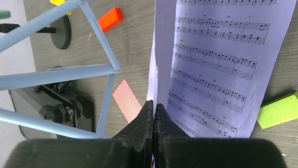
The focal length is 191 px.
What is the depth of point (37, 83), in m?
0.261
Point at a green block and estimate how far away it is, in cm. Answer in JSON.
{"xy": [282, 110], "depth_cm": 21.3}
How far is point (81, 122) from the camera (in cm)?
48.1
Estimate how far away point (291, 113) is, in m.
0.208
